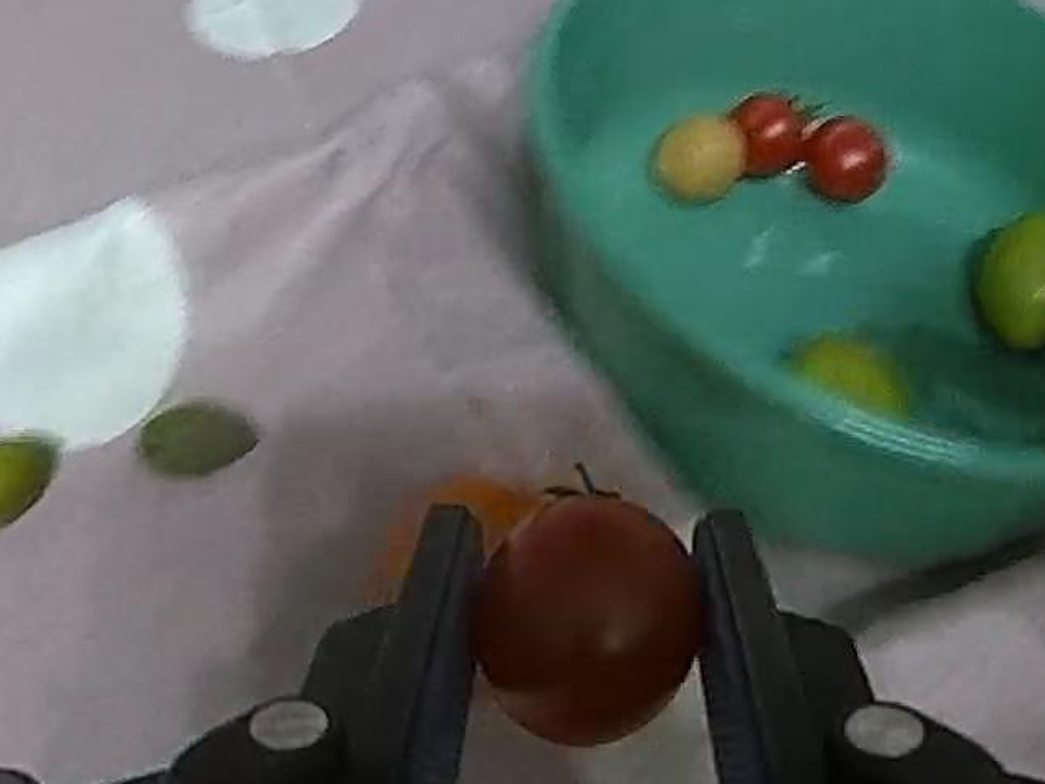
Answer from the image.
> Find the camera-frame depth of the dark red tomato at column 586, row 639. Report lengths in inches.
4.0 inches
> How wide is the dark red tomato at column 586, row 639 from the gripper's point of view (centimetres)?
2.8 centimetres
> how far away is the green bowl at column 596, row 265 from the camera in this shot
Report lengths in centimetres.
20.4 centimetres
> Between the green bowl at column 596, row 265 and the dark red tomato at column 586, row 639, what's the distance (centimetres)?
10.9 centimetres
